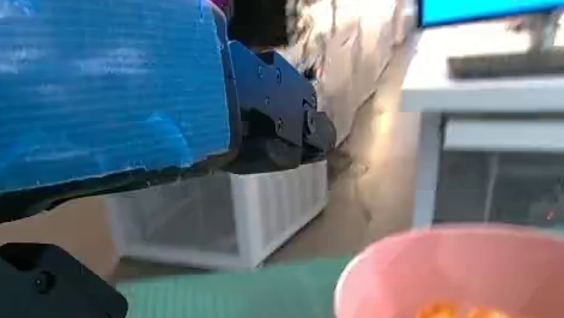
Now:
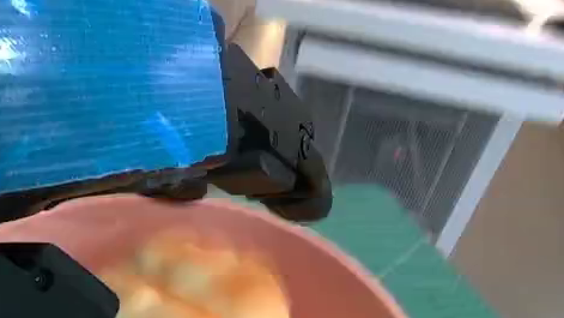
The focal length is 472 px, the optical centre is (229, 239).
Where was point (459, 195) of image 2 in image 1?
out of view
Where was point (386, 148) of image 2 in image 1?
[538, 208]
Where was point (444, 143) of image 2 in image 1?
out of view
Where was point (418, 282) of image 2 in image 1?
out of view
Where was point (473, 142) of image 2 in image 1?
out of view
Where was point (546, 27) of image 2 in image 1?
out of view
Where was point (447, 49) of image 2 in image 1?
out of view
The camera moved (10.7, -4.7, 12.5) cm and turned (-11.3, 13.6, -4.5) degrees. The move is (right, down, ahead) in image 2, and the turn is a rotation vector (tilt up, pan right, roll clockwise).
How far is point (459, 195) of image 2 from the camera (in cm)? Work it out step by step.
Match in image 1: out of view, so can't triangulate
Depth by eye ≈ 120.1 cm
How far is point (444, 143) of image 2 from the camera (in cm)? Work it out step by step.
Match in image 1: out of view, so can't triangulate
Depth by eye ≈ 114.7 cm
